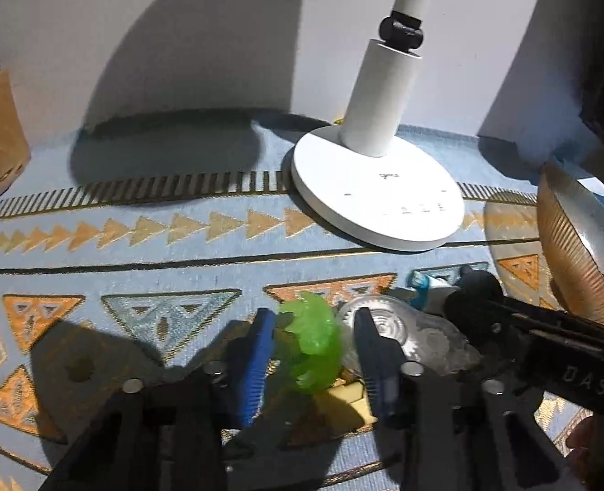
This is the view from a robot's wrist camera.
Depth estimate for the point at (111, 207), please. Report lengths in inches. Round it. 7 inches
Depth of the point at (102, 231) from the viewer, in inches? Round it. 6 inches
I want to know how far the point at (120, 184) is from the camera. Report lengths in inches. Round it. 7 inches
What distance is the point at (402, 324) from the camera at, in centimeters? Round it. 13 centimeters
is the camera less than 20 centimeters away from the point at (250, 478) yes
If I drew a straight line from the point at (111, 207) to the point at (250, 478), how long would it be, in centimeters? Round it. 19 centimeters
